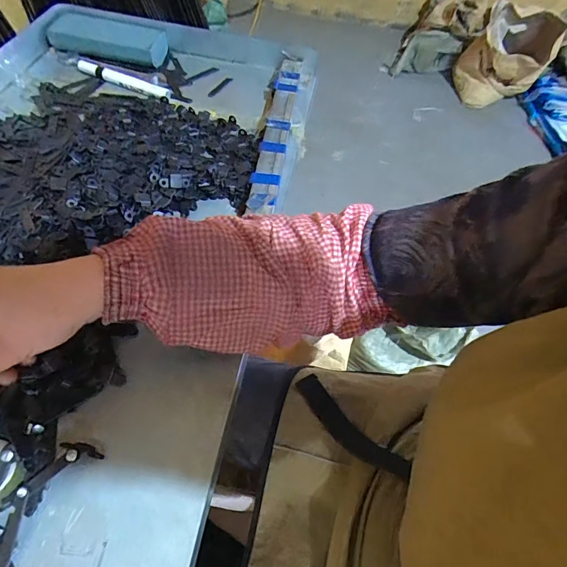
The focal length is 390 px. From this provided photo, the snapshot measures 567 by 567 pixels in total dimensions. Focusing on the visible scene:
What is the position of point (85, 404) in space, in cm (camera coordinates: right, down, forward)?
(-15.9, 9.8, 31.3)

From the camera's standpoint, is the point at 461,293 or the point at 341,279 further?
the point at 341,279

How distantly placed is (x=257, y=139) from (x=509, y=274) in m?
0.35

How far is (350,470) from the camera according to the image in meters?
0.47

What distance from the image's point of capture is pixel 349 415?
492 mm

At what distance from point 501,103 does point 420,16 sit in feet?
2.20

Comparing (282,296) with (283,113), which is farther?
(283,113)

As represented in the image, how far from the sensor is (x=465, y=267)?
27.0cm

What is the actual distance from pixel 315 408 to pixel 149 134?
40.2 cm

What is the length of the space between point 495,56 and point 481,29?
1.204 ft

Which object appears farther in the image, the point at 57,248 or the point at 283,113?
the point at 283,113

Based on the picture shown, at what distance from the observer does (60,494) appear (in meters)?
0.27

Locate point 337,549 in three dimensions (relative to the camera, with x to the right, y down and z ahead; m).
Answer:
(0.062, 0.304, 0.441)

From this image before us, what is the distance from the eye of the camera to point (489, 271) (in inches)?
10.16

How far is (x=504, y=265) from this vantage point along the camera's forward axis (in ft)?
0.82

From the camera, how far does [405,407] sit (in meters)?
0.48

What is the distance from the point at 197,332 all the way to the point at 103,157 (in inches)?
10.54

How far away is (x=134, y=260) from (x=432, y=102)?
2140mm

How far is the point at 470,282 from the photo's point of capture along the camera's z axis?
271 millimetres

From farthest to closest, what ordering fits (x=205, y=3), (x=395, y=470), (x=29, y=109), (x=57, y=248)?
1. (x=205, y=3)
2. (x=29, y=109)
3. (x=395, y=470)
4. (x=57, y=248)

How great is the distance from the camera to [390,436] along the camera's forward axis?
1.498 ft

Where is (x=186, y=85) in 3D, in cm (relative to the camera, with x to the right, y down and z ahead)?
(-13.8, -28.1, 56.4)

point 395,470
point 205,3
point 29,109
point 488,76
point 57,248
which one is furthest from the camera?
point 488,76
